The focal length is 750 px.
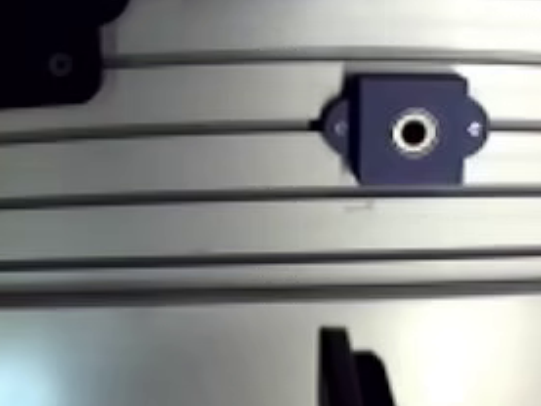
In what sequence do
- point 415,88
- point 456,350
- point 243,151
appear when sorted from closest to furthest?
point 415,88 < point 243,151 < point 456,350

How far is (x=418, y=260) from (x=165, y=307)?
0.195 meters

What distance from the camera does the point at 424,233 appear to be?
1.811 feet

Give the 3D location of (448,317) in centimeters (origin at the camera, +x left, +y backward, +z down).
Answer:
(-13.8, -56.5, 8.7)

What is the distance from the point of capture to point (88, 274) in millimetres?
557

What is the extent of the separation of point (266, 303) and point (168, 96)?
16.9 centimetres

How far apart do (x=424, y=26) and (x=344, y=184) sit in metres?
0.127

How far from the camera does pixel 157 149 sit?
1.731 feet

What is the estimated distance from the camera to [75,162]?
0.529 meters

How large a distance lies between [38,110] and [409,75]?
261 mm

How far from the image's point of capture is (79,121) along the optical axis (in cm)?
51.9

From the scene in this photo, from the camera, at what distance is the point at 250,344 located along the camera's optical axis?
56.6 cm

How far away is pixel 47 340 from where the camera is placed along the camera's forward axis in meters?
0.559

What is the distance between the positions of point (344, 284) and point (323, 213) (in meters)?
0.059

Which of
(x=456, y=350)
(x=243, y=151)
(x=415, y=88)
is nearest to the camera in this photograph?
(x=415, y=88)

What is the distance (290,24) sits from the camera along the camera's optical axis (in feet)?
1.648

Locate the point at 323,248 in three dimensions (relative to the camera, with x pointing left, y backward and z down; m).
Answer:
(-0.039, -0.554, 0.034)

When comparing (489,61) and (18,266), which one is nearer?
(489,61)

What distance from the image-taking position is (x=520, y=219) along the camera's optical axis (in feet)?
1.809

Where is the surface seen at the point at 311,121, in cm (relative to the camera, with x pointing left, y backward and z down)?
(-2.9, -53.2, -5.8)

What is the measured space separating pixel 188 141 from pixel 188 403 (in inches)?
8.28

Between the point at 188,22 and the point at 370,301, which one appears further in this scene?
the point at 370,301

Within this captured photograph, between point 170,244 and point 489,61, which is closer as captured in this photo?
point 489,61
